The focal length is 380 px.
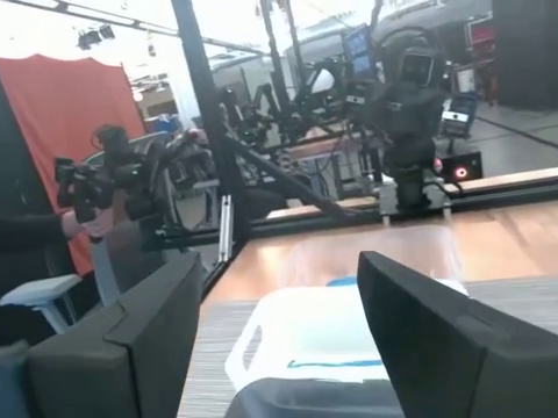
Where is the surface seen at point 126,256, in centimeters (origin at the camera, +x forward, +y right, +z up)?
(98.0, -40.8, -12.5)

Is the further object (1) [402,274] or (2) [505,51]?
(2) [505,51]

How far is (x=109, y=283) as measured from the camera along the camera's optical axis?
3.195 feet

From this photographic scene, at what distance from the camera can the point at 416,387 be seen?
8.2cm

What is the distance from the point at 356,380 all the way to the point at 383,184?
0.555 meters

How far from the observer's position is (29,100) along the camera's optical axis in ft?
5.503

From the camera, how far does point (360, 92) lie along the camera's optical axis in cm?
59.2

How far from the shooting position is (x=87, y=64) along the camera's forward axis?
204.3 centimetres

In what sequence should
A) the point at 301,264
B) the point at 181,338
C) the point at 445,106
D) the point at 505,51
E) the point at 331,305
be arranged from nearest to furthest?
the point at 181,338, the point at 331,305, the point at 445,106, the point at 301,264, the point at 505,51

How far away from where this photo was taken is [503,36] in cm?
416.5

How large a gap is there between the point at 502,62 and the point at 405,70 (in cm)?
449.1

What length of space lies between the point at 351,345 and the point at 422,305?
0.361m

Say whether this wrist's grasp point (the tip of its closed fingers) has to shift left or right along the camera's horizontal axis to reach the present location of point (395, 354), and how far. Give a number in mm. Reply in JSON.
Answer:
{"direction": "right", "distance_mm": 25}

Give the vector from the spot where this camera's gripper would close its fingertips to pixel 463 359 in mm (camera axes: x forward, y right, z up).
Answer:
(-42, 30, -7)

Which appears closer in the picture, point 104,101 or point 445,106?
point 445,106

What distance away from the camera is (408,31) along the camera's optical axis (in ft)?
1.982

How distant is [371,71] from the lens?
1.951ft

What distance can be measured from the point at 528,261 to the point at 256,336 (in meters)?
0.388

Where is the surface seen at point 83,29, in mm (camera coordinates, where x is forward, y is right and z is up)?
(3029, -1638, 1503)

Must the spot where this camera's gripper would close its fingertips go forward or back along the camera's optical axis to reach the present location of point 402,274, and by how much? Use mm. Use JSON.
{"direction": "back", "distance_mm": 20}

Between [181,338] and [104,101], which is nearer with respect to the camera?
[181,338]

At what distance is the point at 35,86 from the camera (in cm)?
171.5

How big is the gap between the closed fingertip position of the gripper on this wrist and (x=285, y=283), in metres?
0.517

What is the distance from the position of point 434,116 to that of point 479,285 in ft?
0.778

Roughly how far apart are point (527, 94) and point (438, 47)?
446.9cm

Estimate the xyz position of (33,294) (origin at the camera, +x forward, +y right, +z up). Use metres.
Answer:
(1.000, -0.686, -0.239)

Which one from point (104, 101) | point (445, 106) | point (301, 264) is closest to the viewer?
point (445, 106)
